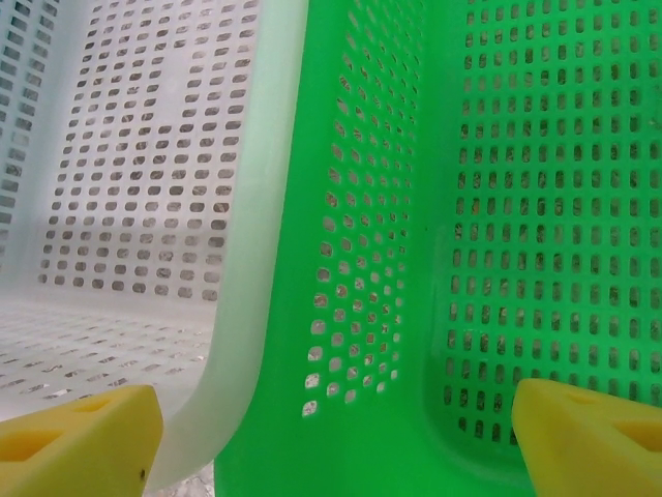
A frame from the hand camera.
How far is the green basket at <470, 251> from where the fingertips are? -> 4.3 inches
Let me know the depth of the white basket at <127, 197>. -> 9.5 inches
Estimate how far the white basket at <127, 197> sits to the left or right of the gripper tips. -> 4.9 inches left
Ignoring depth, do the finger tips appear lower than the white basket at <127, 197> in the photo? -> yes
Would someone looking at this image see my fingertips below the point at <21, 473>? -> no
